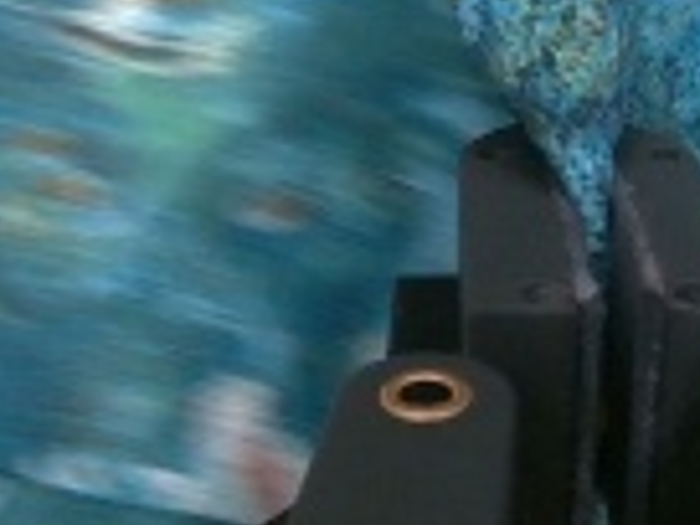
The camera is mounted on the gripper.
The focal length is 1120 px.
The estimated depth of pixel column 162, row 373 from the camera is 0.163 meters.
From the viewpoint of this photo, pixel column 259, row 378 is 0.164 meters away.
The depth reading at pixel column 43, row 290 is 0.166 meters.
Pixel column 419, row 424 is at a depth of 0.071 meters.
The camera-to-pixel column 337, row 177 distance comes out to 0.174 meters.
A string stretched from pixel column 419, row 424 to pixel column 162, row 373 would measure 0.097 meters.
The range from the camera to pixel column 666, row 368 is 0.078 meters.
